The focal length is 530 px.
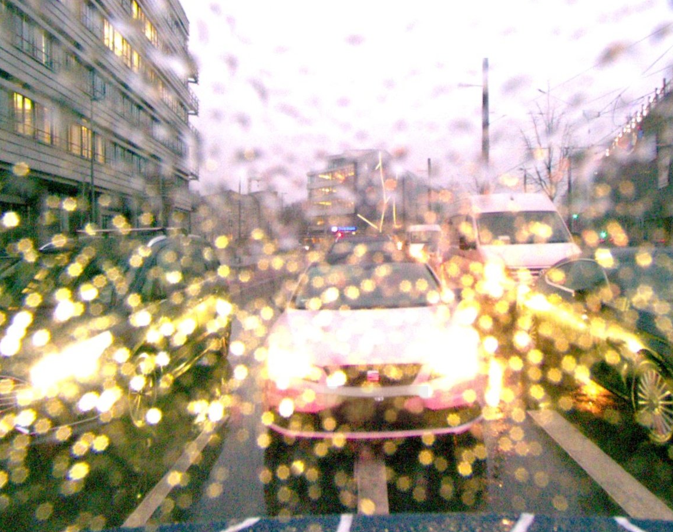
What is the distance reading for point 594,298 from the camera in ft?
18.0

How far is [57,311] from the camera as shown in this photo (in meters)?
6.26

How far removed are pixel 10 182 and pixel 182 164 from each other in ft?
78.1

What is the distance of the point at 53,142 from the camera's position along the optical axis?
23176 mm

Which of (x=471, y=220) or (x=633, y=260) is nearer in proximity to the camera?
(x=471, y=220)

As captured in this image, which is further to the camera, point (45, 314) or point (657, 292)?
point (45, 314)

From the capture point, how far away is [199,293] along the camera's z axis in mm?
6593

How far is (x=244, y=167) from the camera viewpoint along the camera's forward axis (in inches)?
1866

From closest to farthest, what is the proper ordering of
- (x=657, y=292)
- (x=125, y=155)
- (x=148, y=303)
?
(x=148, y=303) → (x=657, y=292) → (x=125, y=155)

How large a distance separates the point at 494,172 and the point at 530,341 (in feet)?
74.0

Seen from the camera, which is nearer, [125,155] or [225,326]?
[225,326]

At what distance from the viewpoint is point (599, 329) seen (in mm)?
4740

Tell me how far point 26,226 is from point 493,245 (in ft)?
68.5

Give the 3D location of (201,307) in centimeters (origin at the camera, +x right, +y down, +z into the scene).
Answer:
(-157, 48, 633)

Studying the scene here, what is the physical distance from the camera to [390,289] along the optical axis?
19.2ft

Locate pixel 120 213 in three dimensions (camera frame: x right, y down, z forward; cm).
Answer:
(-1345, -333, 3372)

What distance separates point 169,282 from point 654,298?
5.10m

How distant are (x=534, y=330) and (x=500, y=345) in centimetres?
214

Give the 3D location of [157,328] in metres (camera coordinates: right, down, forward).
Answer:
(-1.68, 0.59, 5.12)

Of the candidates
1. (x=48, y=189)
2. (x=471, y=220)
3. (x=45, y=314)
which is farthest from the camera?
(x=48, y=189)

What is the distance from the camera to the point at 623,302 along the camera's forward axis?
5367 millimetres

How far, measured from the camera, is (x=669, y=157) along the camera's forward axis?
74016 mm

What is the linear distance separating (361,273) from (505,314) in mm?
4902
